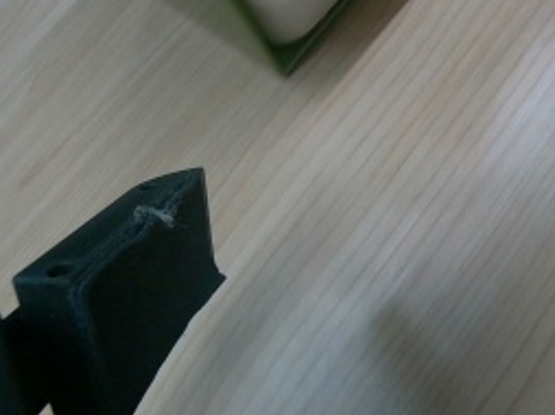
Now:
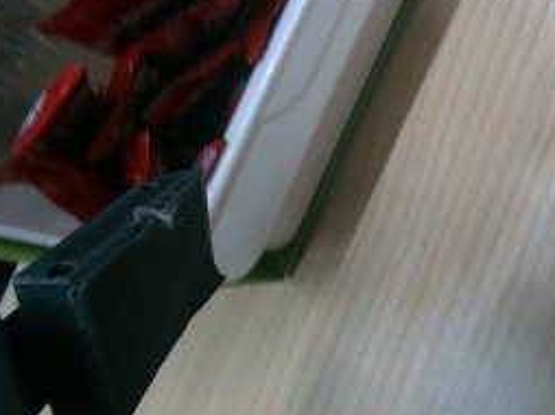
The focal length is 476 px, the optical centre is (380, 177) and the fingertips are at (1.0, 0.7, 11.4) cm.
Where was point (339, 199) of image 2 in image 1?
[359, 15]
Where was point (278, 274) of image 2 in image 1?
[282, 65]
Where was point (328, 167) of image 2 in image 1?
out of view
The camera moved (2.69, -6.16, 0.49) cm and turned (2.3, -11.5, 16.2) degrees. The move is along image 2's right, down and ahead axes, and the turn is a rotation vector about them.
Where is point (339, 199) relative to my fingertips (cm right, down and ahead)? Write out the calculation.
In image 1: (359, 15)
Lens distortion: small
With the camera's turn undone = (359, 15) rotated by (-2.3, 11.5, -16.2) degrees = (412, 34)
Disparity in y = 34 - 199 = -165 px
Pixels from centre = 34 - 177 = -143 px
Depth = (focal length * move down - pixels from centre * move ahead) / disparity = (476 * (-6.16) - (-143) * 0.49) / (-165) = (-2932.16 - (-70.07)) / (-165) = -2862.09 / (-165) = 17.3 cm
Right of the camera = (x - centre x) * depth / focal length = (339 - 380) * 17.3 / 476 = -1.5 cm
Down from the camera = (y - centre y) * depth / focal length = (199 - 177) * 17.3 / 476 = 0.8 cm
Offset = (right, down, depth) - fingertips = (-1.5, 0.8, 17.3) - (1.0, 0.7, 11.4) = (-2.5, 0.1, 5.9) cm
Would closing now pinch that exact spot? no
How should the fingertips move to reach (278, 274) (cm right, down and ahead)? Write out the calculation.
In image 1: (282, 65)
Lens distortion: small
With the camera's turn undone = (282, 65) rotated by (-2.3, 11.5, -16.2) degrees = (354, 105)
Disparity in y = 105 - 274 = -169 px
Pixels from centre = 105 - 177 = -72 px
Depth = (focal length * move down - pixels from centre * move ahead) / disparity = (476 * (-6.16) - (-72) * 0.49) / (-169) = (-2932.16 - (-35.28)) / (-169) = -2896.88 / (-169) = 17.1 cm
Right of the camera = (x - centre x) * depth / focal length = (278 - 380) * 17.1 / 476 = -3.7 cm
Down from the camera = (y - centre y) * depth / focal length = (274 - 177) * 17.1 / 476 = 3.5 cm
Offset = (right, down, depth) - fingertips = (-3.7, 3.5, 17.1) - (1.0, 0.7, 11.4) = (-4.7, 2.8, 5.7) cm
Would closing now pinch that exact spot? no
